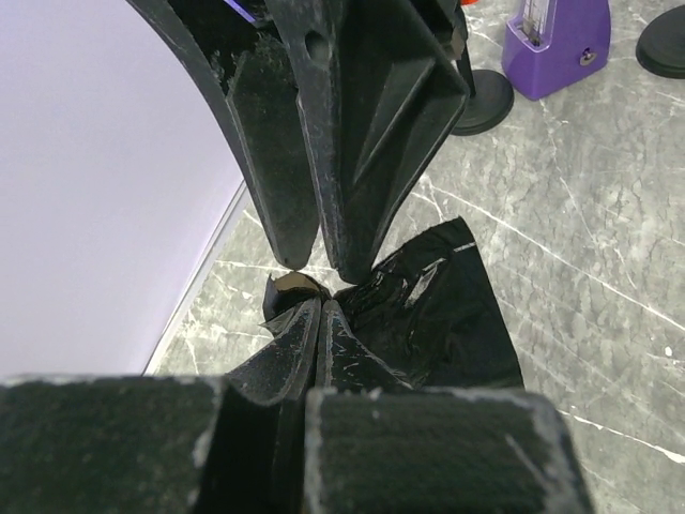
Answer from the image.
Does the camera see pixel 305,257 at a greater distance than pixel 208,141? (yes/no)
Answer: No.
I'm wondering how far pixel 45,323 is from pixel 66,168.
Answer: 19.2 cm.
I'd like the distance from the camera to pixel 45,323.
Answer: 51.0 cm.
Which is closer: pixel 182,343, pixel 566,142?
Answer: Pixel 566,142.
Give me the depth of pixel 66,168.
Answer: 49.3 cm.
